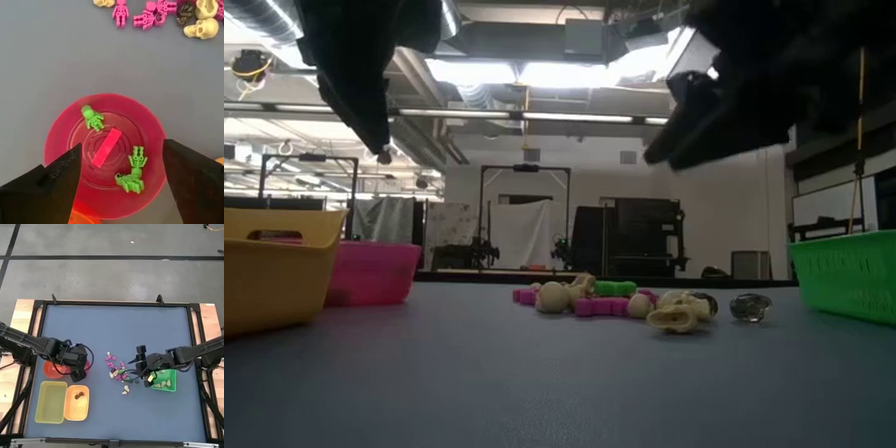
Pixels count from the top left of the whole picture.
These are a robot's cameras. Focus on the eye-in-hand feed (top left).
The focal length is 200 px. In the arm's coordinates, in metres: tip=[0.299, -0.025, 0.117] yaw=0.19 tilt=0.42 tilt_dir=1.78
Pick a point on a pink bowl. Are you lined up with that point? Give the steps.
Pink bowl: pixel (106, 155)
Where the gripper would land: (109, 138)
Error right in the image ≈ -0.003 m
Error up in the image ≈ -0.020 m
Image right, in the arm's axes = (cos(yaw), sin(yaw)) = (cos(0.19), sin(0.19)) = (0.982, 0.189)
Image up, in the arm's axes = (-sin(yaw), cos(yaw)) = (-0.189, 0.982)
Move = error right · image right + error up · image up = -0.003 · (0.982, 0.189) + (-0.020) · (-0.189, 0.982) = (0.001, -0.020) m
Goal = tip + move = (0.299, -0.025) + (0.001, -0.020) = (0.300, -0.045) m
Distance to move = √(0.001² + (-0.020)²) = 0.02002 m
Lined up (within 0.02 m)? 0.02002 ≥ 0.02, so no
